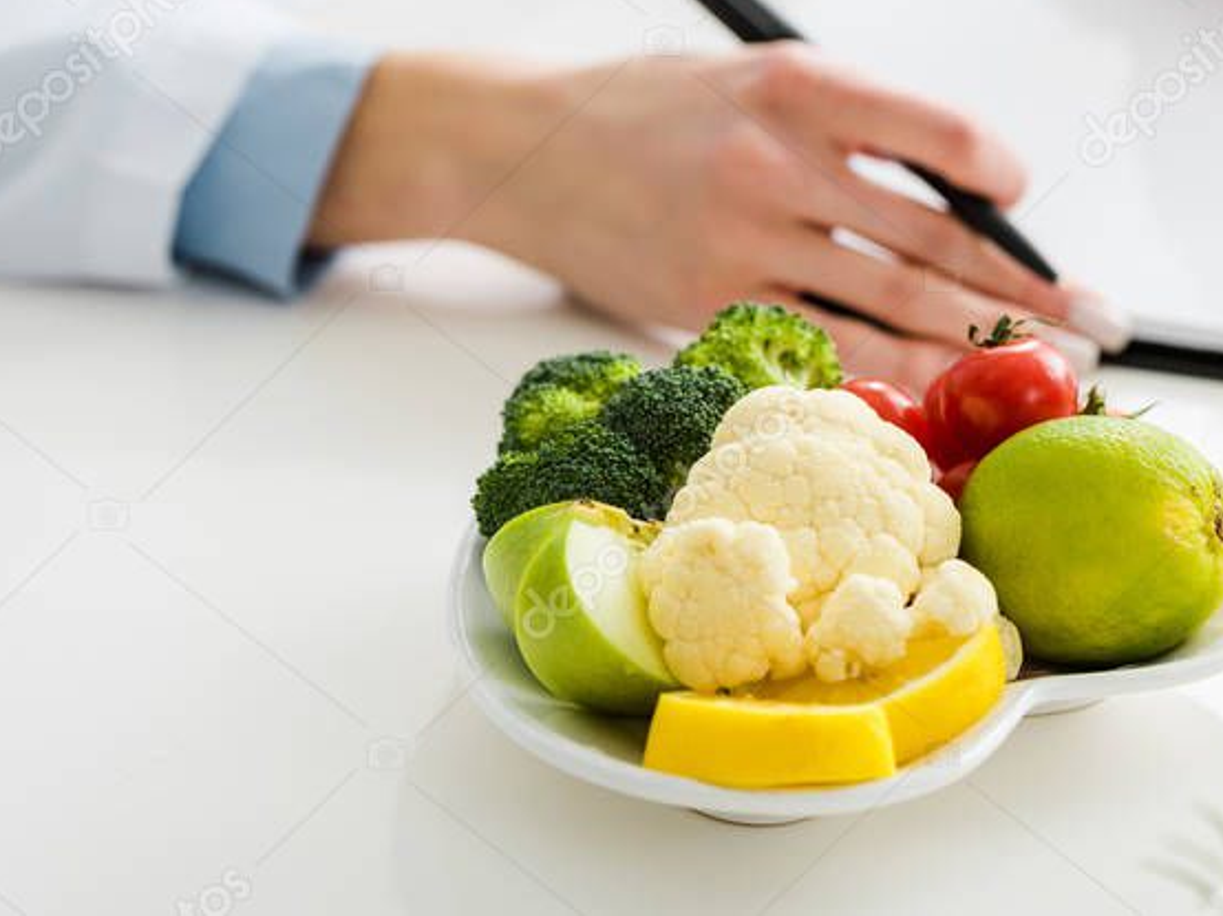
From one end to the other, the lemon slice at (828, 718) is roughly 0.071 meters.
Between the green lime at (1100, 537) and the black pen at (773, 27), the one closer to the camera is the green lime.
